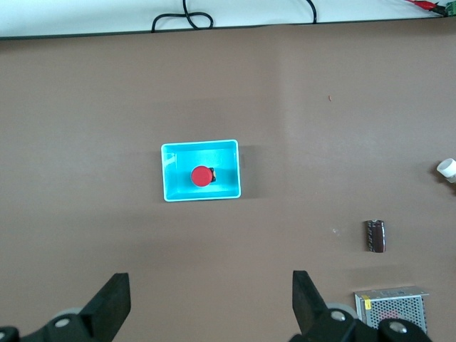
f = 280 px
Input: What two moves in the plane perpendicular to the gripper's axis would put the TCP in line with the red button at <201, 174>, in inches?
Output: left: 1.7; up: 1.2
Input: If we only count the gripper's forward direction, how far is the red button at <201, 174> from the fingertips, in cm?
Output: 34.8
